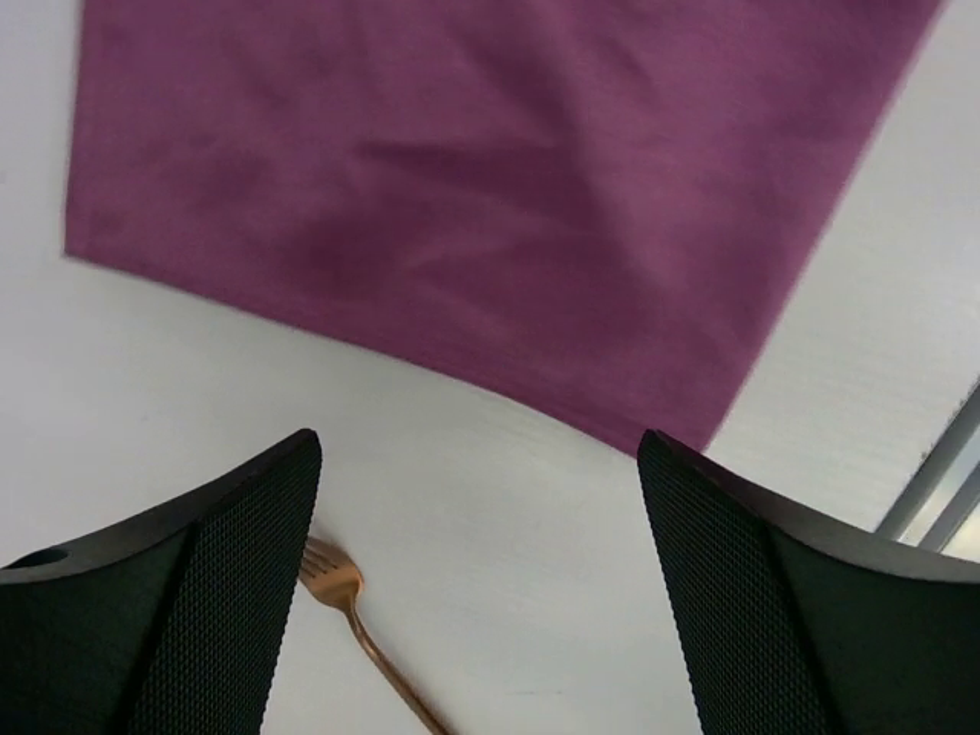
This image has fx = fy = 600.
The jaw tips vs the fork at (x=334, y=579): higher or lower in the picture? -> higher
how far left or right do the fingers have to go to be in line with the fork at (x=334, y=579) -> left 0.066m
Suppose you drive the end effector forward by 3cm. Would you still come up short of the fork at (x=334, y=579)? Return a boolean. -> false
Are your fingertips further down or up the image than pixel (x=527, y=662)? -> up
